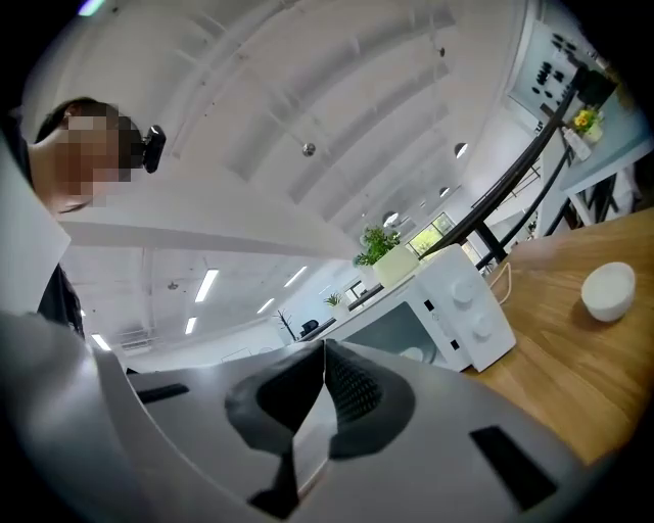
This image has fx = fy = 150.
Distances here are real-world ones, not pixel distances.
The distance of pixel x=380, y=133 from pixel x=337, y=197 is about 194 cm.
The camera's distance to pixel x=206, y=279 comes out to 250 cm.
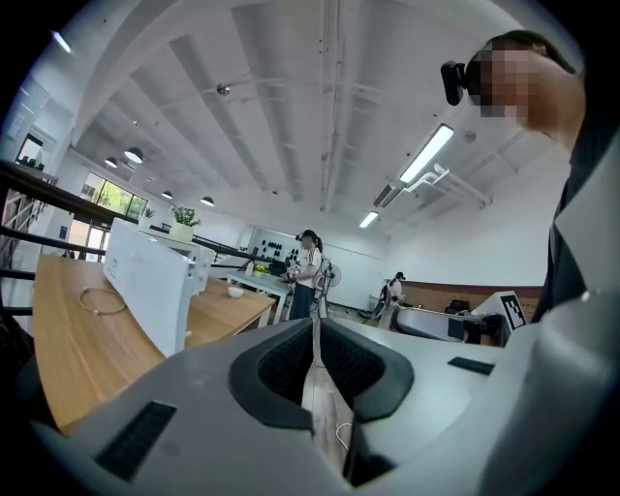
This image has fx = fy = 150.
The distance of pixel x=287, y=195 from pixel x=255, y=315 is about 554 cm.
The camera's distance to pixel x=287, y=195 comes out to 563 cm.
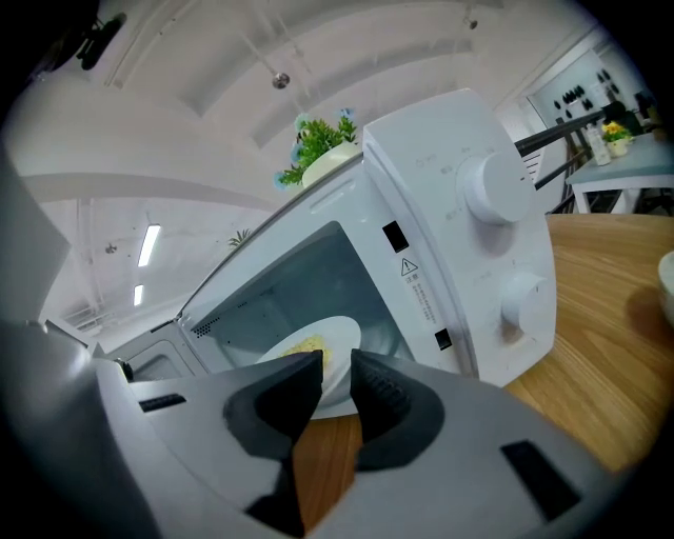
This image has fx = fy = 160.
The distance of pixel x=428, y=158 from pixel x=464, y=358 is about 16 cm.
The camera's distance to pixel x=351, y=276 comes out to 39 cm.
